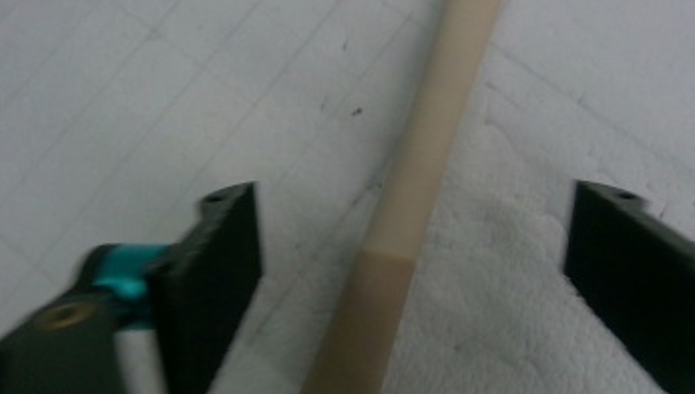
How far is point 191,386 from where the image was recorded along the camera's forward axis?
6.4 cm

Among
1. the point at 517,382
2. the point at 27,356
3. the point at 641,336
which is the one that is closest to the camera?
the point at 27,356

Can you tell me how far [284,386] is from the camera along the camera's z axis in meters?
0.11

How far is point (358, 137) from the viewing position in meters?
0.12

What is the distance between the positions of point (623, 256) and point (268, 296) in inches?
3.20

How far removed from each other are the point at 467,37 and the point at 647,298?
0.08 meters

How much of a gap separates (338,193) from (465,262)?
0.04m

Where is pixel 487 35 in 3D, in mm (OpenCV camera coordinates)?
(40, -46, 122)

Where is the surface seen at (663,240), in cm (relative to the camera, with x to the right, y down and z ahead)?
(5.0, 0.7, 6.6)

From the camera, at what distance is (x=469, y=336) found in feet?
0.36

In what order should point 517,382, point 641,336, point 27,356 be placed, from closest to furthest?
point 27,356, point 641,336, point 517,382

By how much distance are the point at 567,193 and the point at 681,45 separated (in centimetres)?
5.6

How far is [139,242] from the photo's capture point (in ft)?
0.39

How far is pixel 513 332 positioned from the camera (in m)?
0.11

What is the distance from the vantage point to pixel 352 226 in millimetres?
116

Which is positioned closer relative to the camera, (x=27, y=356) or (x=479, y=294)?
(x=27, y=356)

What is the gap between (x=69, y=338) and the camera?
0.176 feet

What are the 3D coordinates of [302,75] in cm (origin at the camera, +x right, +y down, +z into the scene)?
(-1.3, -3.4, 12.4)

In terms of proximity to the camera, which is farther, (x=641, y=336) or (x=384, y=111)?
(x=384, y=111)

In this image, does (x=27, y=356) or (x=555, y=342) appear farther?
(x=555, y=342)

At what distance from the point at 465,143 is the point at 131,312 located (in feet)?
0.29

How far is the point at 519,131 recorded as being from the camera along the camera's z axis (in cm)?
11.8

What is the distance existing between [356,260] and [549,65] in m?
0.08
